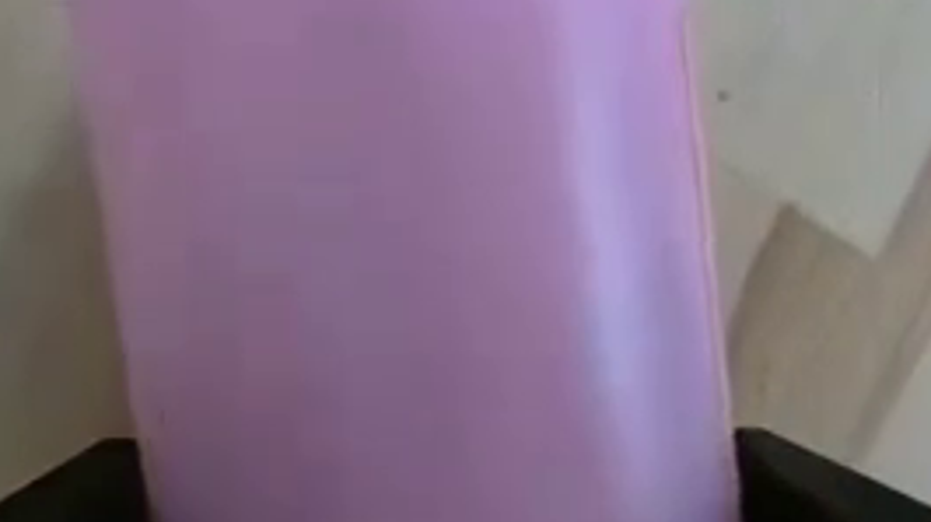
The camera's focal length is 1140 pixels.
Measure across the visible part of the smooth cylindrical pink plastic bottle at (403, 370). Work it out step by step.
True span ≈ 5.0 cm
Edge pixels: (130, 399), (719, 338)
Span in the image = √((719 − 130)² + (399 − 338)²) = 592 px
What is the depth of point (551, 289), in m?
0.086
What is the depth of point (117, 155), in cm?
9.3
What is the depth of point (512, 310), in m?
0.085
